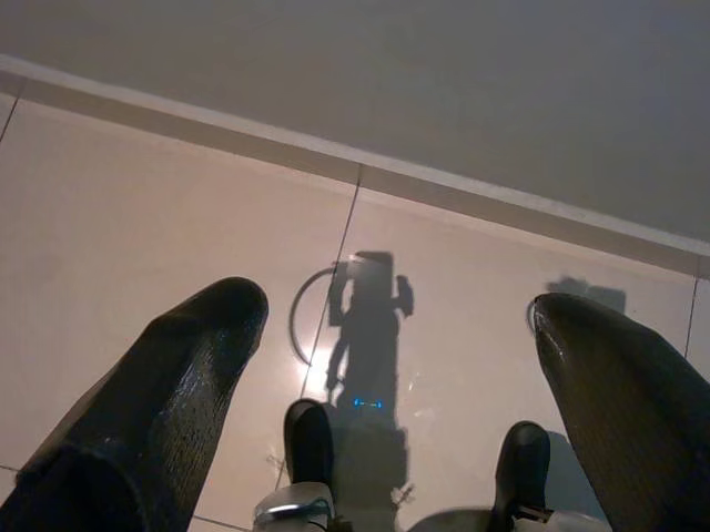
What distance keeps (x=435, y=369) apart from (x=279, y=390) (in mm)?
234

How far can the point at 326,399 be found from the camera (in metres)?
0.66

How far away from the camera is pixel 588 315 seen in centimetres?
8.6

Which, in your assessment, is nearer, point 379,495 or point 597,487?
point 597,487

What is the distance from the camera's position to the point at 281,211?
68.3 cm

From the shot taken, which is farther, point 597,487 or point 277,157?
point 277,157

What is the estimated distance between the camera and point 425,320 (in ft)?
2.21

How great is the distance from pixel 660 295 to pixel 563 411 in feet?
2.42

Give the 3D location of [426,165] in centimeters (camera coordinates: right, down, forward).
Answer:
(9.1, -13.6, 59.3)

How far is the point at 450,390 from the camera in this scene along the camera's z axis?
0.66 m

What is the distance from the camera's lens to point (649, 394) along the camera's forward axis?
65 millimetres

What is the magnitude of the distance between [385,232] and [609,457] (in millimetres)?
617

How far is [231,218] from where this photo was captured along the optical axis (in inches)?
26.78

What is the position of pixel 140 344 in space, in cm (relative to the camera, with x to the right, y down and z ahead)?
(-3.4, 1.2, 7.0)

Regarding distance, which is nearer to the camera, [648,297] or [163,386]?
[163,386]

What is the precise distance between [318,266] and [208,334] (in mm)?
604

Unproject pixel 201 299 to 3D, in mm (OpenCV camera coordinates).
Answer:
(-31, 6, 87)

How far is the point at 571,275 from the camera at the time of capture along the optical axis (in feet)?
2.25

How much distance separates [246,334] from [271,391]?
0.60 metres

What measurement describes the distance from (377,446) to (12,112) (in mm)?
765

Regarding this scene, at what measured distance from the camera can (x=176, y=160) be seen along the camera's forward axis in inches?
26.97
